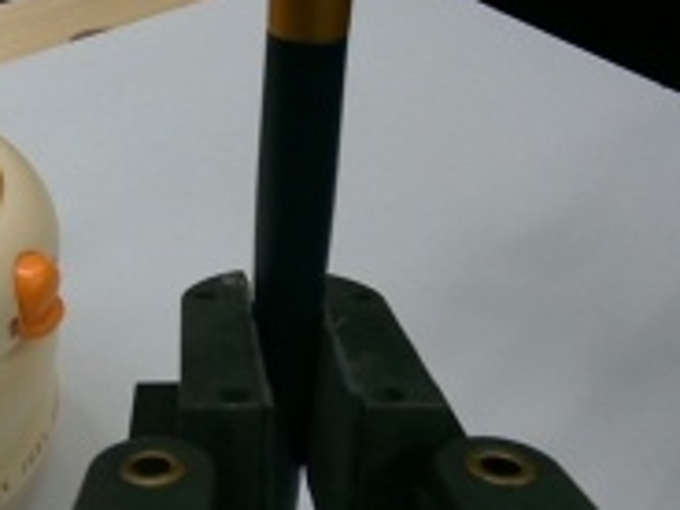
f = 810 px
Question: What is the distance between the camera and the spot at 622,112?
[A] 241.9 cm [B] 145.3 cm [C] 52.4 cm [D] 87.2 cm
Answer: C

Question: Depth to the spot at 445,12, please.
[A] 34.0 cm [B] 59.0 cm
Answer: B

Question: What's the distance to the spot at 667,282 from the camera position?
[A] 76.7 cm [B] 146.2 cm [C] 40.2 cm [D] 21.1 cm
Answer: C

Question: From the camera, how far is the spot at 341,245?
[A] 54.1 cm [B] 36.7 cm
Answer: B

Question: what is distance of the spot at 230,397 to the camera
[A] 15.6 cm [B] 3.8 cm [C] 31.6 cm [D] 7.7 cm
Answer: D

